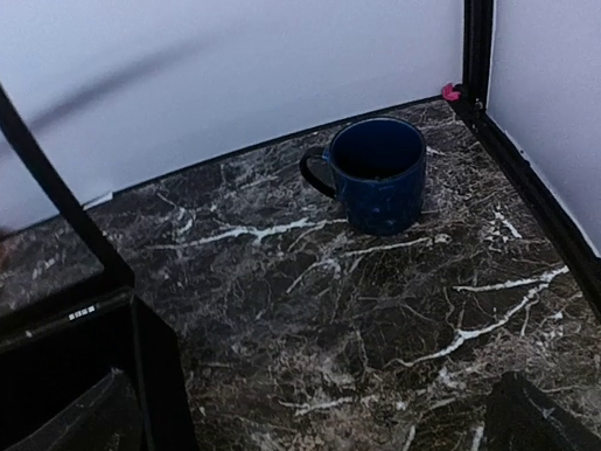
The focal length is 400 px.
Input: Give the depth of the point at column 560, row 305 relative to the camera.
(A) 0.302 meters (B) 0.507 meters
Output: A
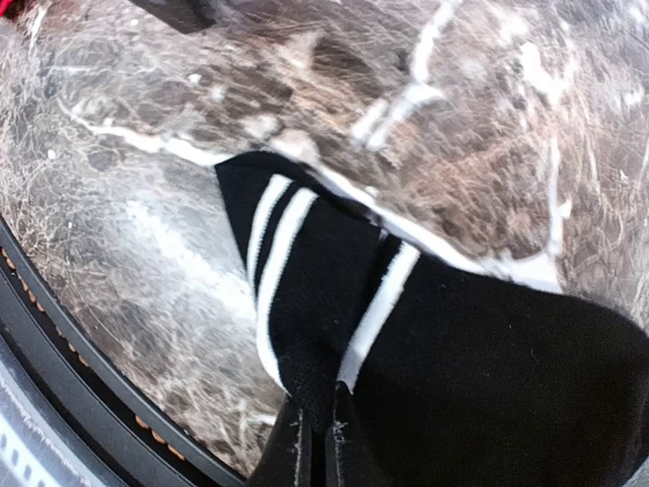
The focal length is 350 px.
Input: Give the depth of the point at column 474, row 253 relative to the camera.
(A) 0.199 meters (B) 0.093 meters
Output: B
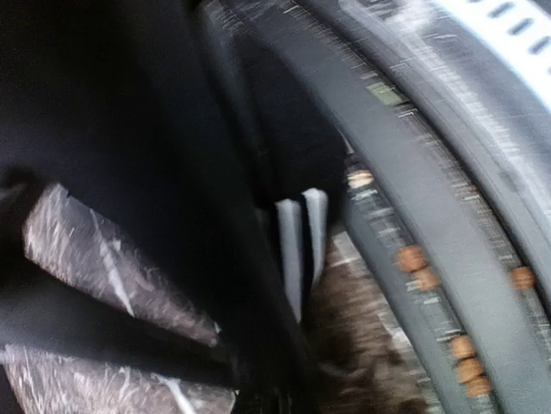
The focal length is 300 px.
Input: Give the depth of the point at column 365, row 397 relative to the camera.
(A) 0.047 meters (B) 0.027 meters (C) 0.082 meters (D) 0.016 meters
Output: C
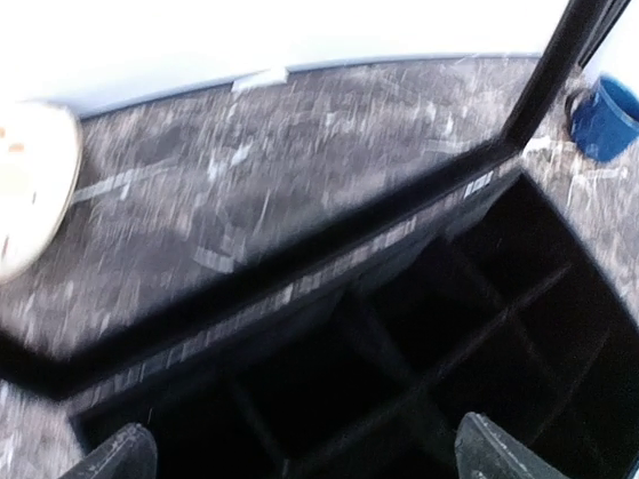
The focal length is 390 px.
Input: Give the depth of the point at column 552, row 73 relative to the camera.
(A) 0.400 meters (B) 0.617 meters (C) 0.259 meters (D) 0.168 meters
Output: C
